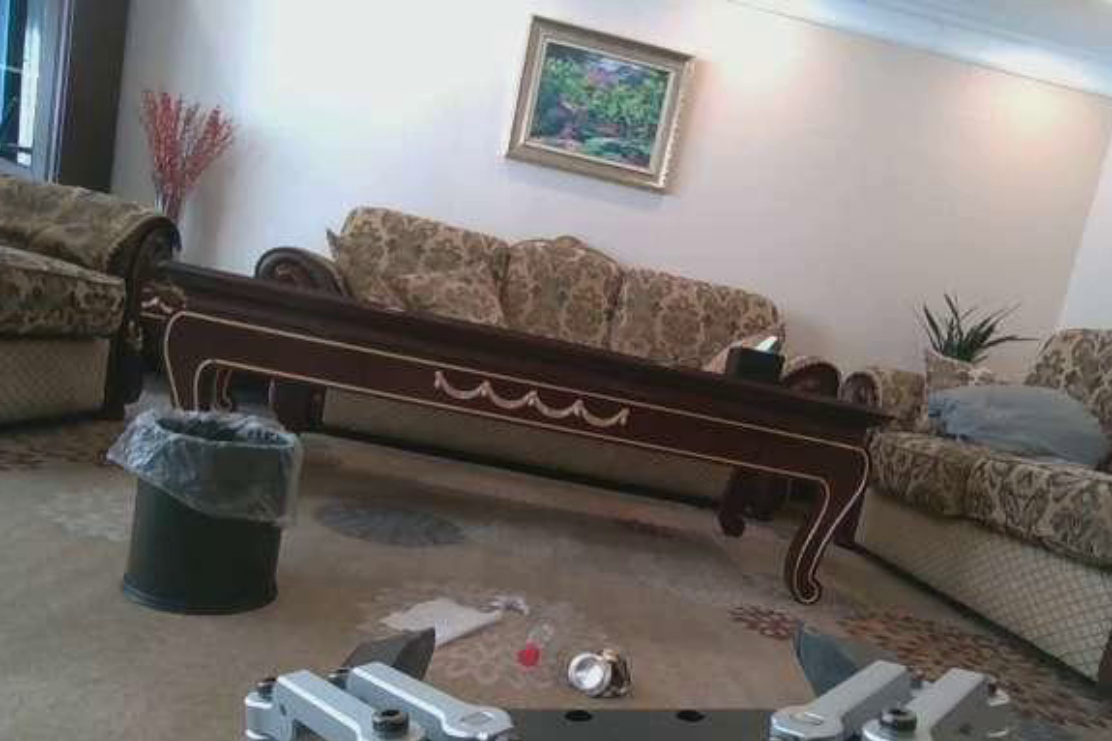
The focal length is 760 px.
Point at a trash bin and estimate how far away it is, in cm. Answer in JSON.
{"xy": [215, 473], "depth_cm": 107.9}
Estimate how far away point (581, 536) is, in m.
2.105
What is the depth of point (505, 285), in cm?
343.3
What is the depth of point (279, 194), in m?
3.579
